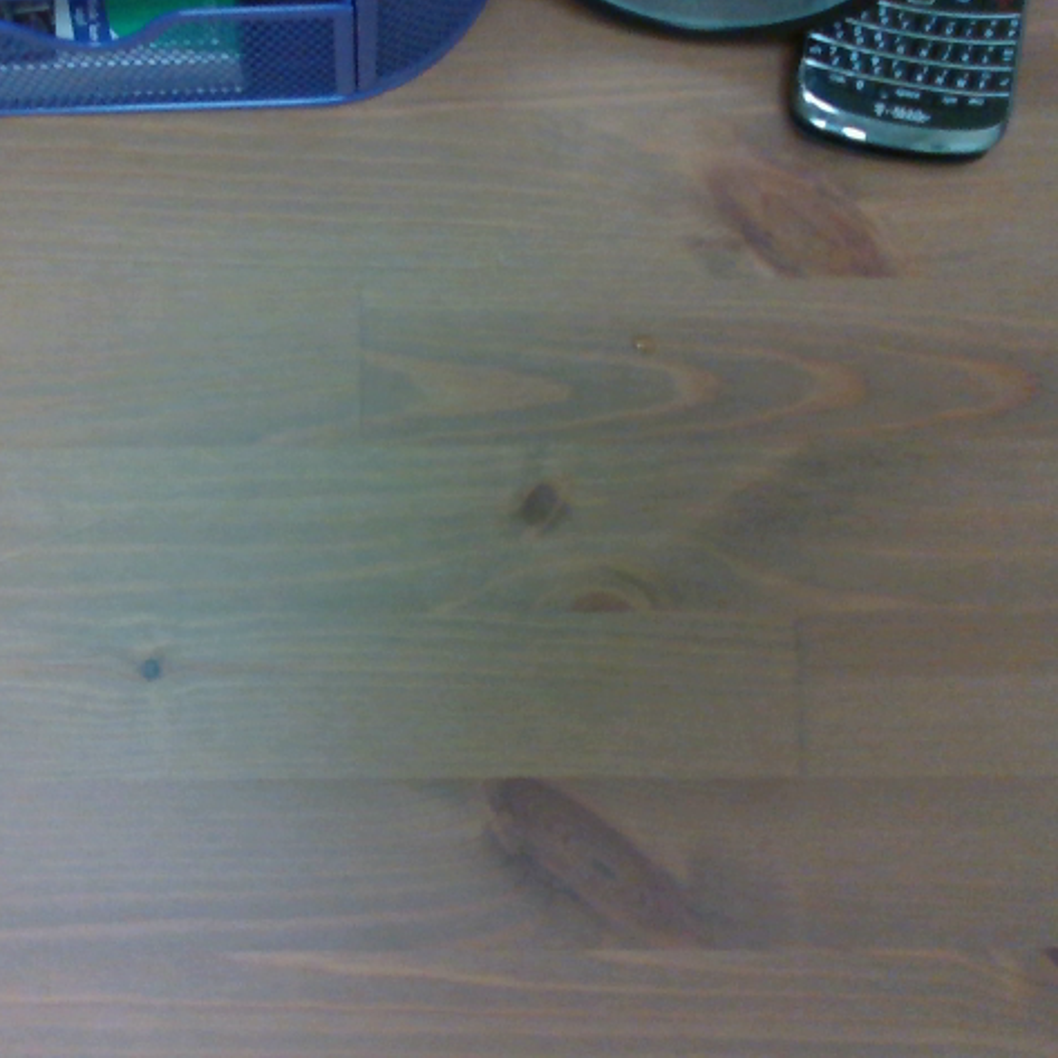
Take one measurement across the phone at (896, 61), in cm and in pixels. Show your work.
Physical span ~ 6.6 cm
Edges: (799, 51), (1017, 74)
Span in pixels = sqrt((1017 - 799)**2 + (74 - 51)**2) = 219 px
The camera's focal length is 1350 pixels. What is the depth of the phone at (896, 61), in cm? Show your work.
Depth = focal length * physical span / span in pixels = 1350 * 6.6 / 219 = 40.7 cm
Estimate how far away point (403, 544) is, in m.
0.423
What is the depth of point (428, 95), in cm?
44.0
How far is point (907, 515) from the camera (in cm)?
42.2
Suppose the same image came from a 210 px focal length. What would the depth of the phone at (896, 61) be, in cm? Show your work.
Depth = focal length * physical span / span in pixels = 210 * 6.6 / 219 = 6.3 cm
